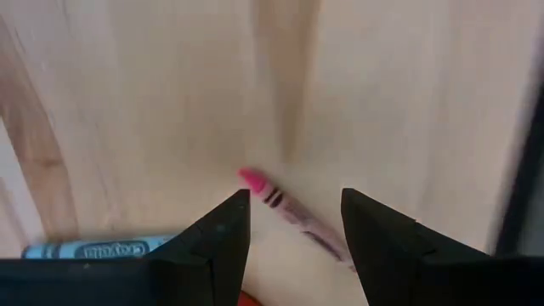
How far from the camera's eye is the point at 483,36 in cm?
12.4

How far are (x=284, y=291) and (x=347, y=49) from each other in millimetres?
128

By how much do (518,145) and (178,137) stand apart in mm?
176

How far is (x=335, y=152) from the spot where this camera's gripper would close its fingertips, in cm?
3.4

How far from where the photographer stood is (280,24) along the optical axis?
0.353 ft

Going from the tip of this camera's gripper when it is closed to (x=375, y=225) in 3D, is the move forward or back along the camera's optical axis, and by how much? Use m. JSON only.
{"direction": "back", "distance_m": 0.032}

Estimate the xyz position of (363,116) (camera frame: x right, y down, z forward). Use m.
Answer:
(0.041, -0.018, 0.126)

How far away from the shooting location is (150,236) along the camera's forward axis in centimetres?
12.6

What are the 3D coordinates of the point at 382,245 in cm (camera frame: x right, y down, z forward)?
(3.0, 2.4, 7.4)

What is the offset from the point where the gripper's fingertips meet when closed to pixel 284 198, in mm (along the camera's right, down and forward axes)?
(-5, 2, 22)

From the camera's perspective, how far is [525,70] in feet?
0.438

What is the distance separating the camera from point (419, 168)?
141 millimetres

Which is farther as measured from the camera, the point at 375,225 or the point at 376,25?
the point at 376,25

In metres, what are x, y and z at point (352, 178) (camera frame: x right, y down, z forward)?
(0.039, 0.011, 0.136)

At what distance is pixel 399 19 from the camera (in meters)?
0.115

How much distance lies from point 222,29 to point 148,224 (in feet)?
0.297

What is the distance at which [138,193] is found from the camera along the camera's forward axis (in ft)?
0.391

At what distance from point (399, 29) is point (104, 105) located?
0.124 metres

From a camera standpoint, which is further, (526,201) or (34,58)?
(526,201)

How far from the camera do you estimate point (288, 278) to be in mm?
150

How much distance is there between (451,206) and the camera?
15.4cm

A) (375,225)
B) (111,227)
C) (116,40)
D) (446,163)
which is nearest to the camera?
(375,225)

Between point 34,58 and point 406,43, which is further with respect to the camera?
point 406,43

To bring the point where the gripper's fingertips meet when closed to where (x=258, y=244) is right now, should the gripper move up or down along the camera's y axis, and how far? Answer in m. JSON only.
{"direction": "down", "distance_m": 0.026}

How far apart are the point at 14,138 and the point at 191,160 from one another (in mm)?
66

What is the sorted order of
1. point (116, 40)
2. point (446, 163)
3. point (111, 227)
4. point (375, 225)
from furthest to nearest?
1. point (446, 163)
2. point (111, 227)
3. point (116, 40)
4. point (375, 225)

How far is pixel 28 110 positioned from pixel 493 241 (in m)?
0.248
